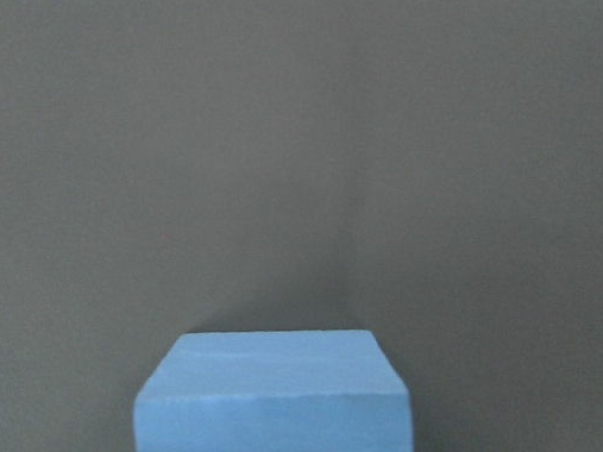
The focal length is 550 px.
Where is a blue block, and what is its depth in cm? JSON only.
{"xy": [308, 390], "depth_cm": 12.1}
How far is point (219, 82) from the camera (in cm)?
18.9
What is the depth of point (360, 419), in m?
0.117
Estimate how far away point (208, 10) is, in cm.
19.1
